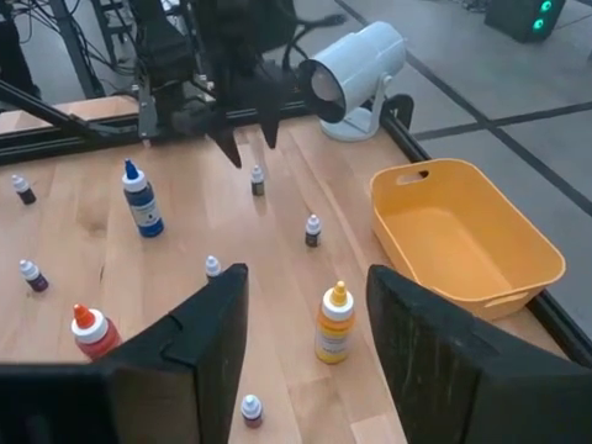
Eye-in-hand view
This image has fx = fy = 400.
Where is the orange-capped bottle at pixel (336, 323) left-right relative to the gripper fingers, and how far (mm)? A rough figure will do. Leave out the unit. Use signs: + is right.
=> 44
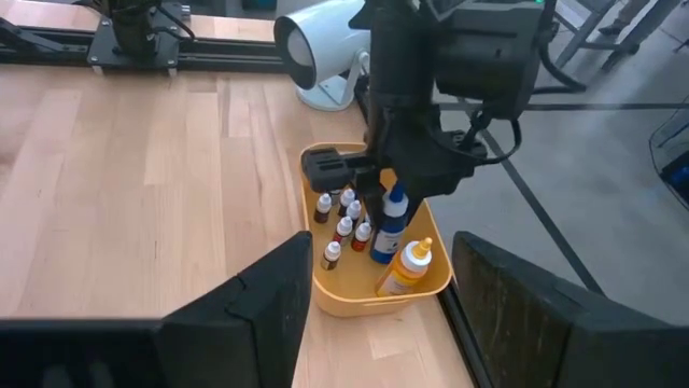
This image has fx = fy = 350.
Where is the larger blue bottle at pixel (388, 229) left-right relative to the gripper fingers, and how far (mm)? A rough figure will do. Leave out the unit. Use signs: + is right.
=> 37
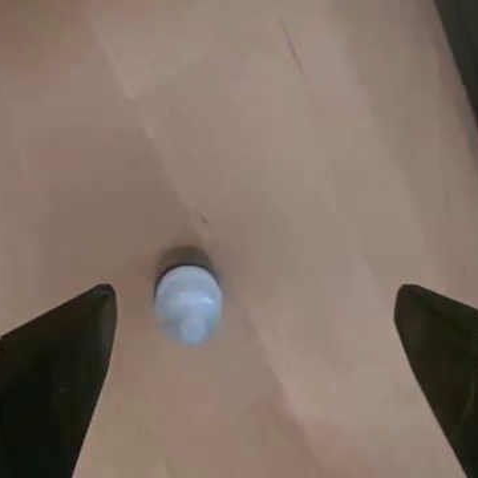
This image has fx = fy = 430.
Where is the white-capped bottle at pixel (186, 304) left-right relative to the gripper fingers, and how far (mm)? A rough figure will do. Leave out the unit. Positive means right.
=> -16
